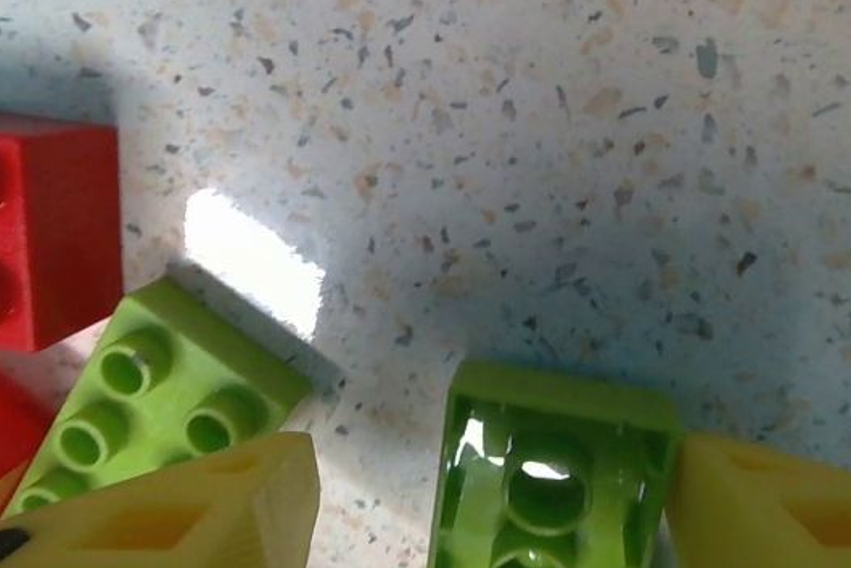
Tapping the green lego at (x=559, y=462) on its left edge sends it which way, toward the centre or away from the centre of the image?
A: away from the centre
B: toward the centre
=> A: away from the centre
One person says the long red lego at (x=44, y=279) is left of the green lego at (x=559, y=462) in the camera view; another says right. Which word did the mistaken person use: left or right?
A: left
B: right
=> B: right
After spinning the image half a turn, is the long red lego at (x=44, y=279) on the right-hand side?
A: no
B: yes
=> B: yes
